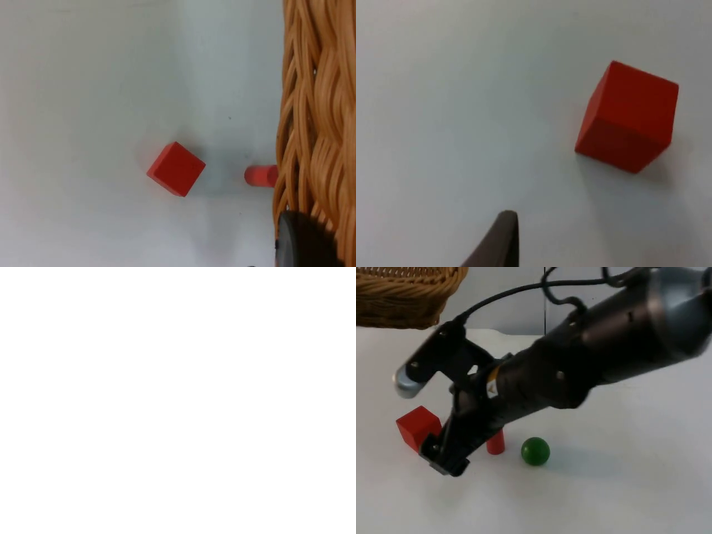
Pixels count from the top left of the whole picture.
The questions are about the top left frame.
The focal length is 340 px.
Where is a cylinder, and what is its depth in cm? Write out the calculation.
Position in the image: (261, 176)
Edges: (261, 165), (261, 186)
Size in pixels = 186 − 165 = 21 px
True size ≈ 2.7 cm
Distance = focal length × true size / size in pixels = 340 × 2.7 / 21 = 43.7 cm
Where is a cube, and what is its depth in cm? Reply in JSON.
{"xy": [176, 168], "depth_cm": 39.8}
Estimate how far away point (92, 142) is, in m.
0.426
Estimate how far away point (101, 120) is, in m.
0.432
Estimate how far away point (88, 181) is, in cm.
41.9
